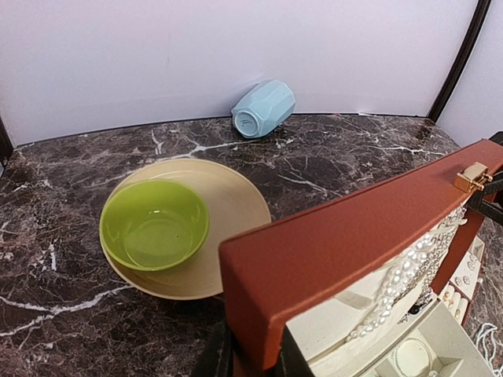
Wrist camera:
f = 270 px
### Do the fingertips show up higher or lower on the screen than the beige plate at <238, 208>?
lower

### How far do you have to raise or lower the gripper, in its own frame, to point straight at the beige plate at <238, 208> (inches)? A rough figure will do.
down: 3 in

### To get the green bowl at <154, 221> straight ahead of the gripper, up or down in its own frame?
down

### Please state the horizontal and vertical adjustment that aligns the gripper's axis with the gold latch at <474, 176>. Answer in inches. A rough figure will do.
right: 4 in, then up: 2 in

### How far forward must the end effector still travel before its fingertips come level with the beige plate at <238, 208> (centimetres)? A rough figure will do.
24 cm

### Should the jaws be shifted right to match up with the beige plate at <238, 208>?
no

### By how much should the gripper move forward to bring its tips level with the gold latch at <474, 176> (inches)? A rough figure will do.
1 in

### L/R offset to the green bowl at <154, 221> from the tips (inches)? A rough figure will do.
left: 4 in

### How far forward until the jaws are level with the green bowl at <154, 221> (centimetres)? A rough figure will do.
19 cm

